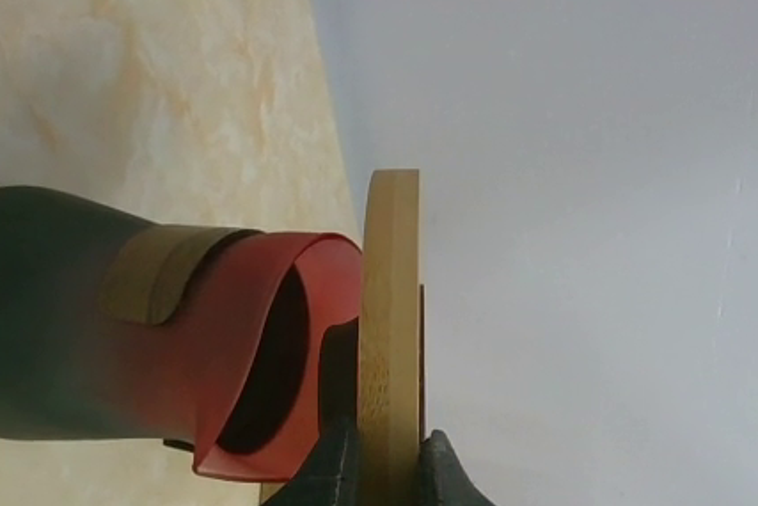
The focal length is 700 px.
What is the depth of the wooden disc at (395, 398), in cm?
12.8
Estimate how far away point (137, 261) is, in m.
0.201
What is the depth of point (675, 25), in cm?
34.4
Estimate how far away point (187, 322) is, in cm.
18.9
